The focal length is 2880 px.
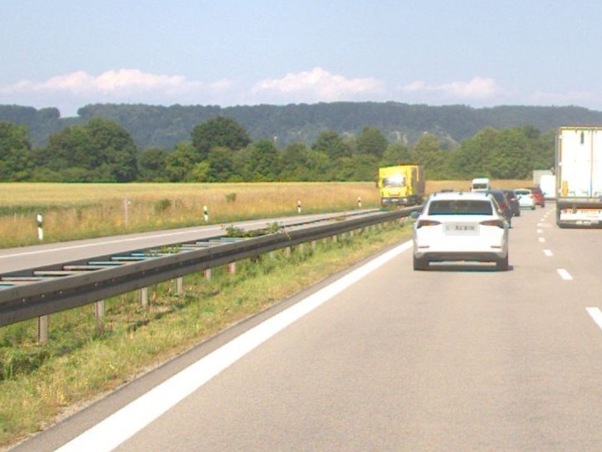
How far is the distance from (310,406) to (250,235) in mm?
27049

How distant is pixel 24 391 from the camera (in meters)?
20.4

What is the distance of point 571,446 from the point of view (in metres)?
17.0

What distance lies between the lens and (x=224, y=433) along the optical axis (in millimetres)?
17901

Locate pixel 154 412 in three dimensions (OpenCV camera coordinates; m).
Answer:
(-0.98, 1.23, 19.37)

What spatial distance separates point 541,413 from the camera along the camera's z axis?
1934 centimetres

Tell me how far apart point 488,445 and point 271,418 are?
2.18m

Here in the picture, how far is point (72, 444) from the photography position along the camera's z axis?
17.0m

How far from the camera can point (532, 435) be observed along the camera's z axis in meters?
17.8

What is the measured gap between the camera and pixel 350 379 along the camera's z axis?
899 inches

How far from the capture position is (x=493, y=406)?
19827 mm

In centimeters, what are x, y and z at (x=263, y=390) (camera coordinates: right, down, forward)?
(-28, 121, 2132)

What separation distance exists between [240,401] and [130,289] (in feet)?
26.2

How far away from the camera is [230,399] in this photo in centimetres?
2048

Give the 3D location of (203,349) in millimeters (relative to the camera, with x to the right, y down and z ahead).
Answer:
(-898, 1130, 26585)
